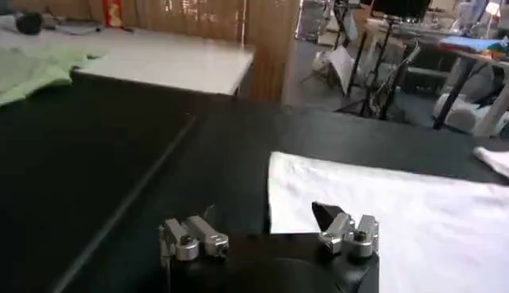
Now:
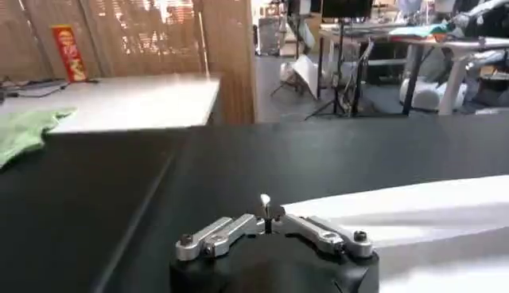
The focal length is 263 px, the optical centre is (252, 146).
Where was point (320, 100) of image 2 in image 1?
[349, 97]
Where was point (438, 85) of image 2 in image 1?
[479, 107]
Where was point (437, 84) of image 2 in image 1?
[478, 106]
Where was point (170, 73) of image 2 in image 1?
[205, 38]
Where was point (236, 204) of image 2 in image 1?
[250, 180]
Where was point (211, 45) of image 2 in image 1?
[251, 18]
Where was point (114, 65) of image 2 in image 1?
[151, 18]
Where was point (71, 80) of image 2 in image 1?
[107, 25]
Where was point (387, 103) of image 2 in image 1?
[419, 115]
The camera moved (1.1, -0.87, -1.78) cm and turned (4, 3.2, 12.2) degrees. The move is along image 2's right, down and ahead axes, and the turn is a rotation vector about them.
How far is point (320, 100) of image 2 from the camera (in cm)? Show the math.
Same point in image 1: (349, 97)
Lens distortion: small
Without the rotation = (349, 97) rotated by (-4, -3.2, -12.2) degrees = (321, 99)
Disparity in x = 321 − 320 = 1 px, too small to triangulate
Estimated depth ≈ 314.5 cm
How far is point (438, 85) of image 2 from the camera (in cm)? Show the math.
Same point in image 1: (479, 107)
Lens distortion: small
Without the rotation = (479, 107) rotated by (-4, -3.2, -12.2) degrees = (441, 84)
Disparity in x = 441 − 438 = 3 px, too small to triangulate
Estimated depth ≈ 249.6 cm
